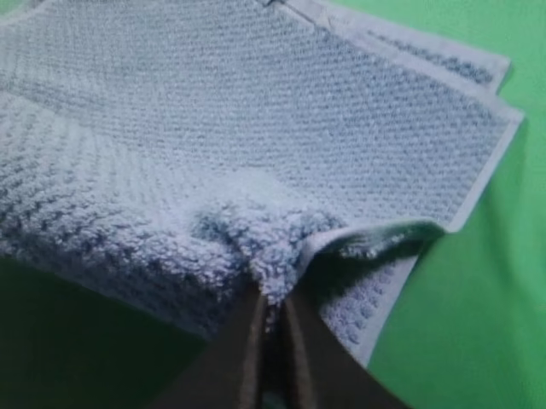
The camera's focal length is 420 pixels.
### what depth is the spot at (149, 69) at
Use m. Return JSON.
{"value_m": 0.351}

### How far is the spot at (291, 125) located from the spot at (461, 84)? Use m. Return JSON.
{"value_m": 0.130}

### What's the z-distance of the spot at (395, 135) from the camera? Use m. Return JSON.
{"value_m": 0.309}

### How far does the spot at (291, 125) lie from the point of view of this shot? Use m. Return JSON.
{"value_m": 0.318}

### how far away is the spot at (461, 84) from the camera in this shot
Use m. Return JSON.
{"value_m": 0.317}

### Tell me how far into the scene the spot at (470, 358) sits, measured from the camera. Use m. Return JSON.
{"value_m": 0.277}

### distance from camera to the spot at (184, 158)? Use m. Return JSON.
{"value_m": 0.316}

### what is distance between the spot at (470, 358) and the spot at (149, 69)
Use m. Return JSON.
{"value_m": 0.322}

